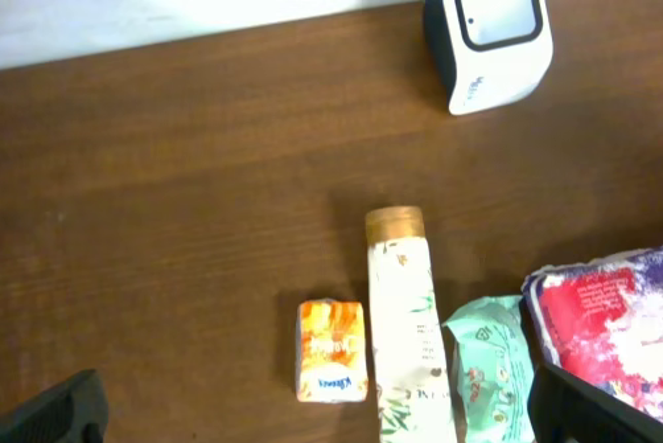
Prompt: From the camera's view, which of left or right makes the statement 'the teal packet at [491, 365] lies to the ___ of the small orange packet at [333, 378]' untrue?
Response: left

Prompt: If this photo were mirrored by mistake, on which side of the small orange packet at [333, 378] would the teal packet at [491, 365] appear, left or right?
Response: left

